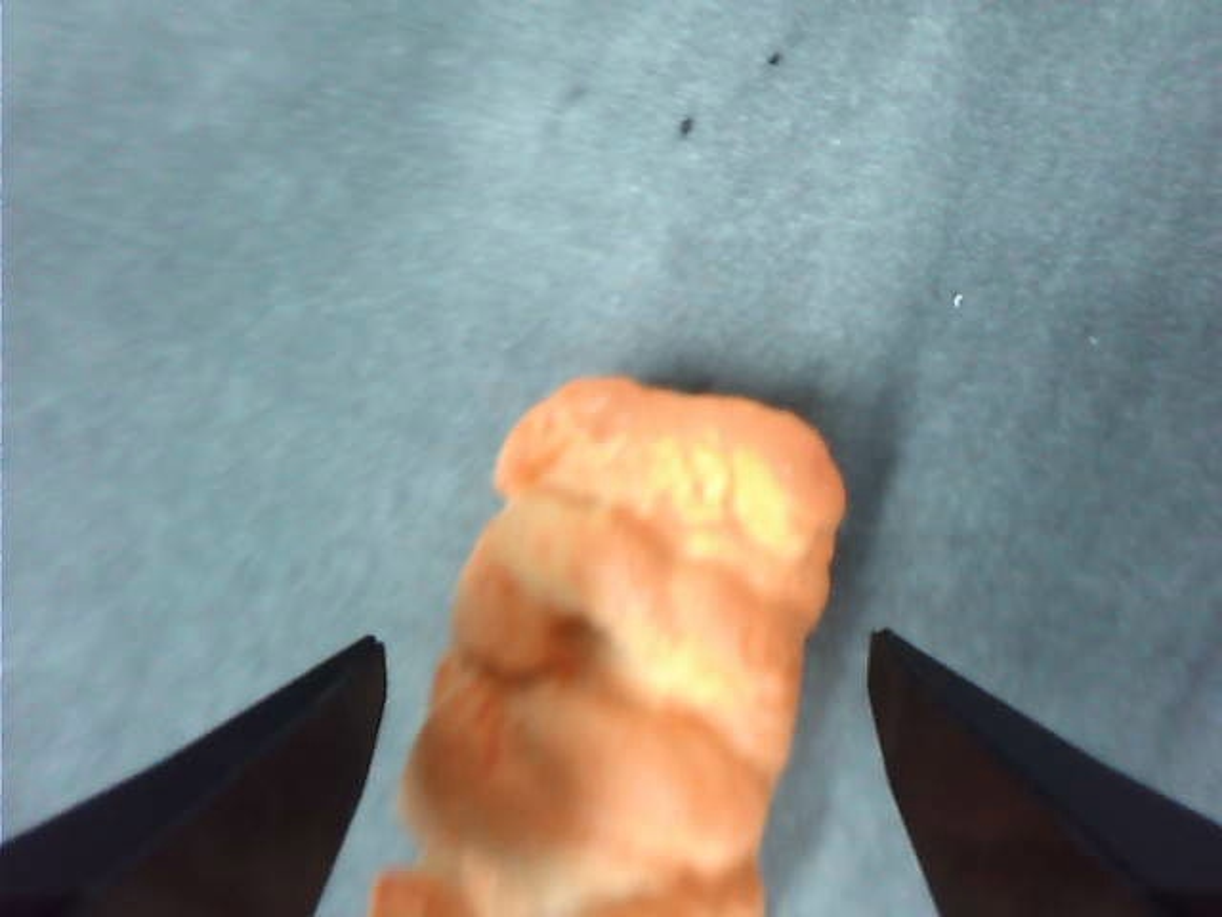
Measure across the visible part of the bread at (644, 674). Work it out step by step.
Physical size: about 5.3 cm
Opposite edges: (452, 636), (796, 705)
Apparent size = sqrt((796 - 452)^2 + (705 - 636)^2) = 351 px
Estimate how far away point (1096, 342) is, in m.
0.158
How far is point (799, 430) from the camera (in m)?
0.133
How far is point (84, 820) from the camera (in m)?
0.077
